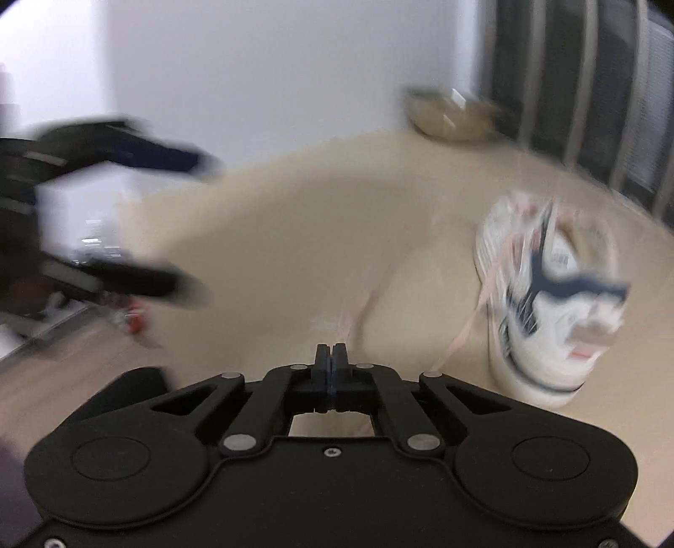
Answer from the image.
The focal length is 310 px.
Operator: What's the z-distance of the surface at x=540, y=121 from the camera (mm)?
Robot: ~579 millimeters
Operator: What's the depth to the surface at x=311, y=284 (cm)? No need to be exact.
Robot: ~29 centimeters
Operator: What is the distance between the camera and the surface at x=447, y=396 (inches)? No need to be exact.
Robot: ~3 inches
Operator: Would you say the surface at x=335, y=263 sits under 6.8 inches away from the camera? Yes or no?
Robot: no
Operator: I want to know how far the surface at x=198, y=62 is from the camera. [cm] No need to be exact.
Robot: ~36 centimeters
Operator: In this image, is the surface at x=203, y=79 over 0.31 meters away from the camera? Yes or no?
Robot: yes
